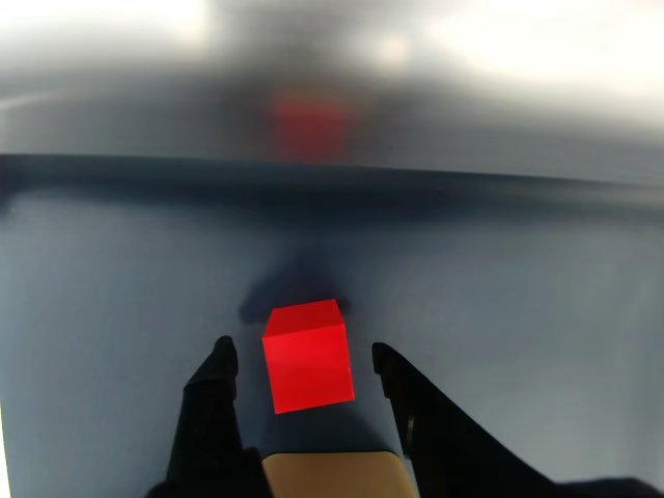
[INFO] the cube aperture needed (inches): 1.3
